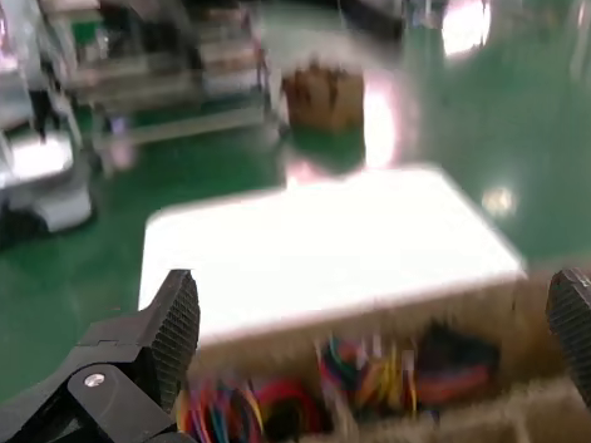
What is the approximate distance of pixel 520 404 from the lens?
0.989ft

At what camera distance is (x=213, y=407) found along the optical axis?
28.2cm

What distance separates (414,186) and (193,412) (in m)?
0.86

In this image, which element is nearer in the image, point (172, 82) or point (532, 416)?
point (532, 416)

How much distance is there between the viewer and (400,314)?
0.36 metres

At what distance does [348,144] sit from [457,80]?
3.787 ft

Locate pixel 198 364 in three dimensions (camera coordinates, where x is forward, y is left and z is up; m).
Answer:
(0.353, 0.062, -0.093)

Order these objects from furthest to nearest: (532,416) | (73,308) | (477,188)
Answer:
(477,188)
(73,308)
(532,416)

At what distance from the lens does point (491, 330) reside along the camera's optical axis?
14.82 inches

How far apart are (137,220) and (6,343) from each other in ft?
2.67

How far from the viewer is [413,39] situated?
458.6 cm

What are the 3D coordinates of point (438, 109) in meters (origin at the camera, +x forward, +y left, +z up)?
(3.289, -0.866, 0.672)

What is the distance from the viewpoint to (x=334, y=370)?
1.044ft

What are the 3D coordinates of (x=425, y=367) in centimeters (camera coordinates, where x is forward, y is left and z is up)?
(33.7, -8.3, -9.2)

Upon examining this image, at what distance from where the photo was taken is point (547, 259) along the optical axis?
78.52 inches

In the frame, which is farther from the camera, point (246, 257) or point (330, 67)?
point (330, 67)

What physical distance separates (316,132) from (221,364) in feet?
9.53

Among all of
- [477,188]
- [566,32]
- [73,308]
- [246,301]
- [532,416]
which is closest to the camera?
[532,416]

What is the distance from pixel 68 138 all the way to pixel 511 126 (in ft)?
7.47

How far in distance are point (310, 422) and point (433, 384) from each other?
0.278ft

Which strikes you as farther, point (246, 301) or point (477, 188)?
point (477, 188)

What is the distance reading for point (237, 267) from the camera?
0.91m

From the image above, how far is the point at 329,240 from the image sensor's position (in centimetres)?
94.4
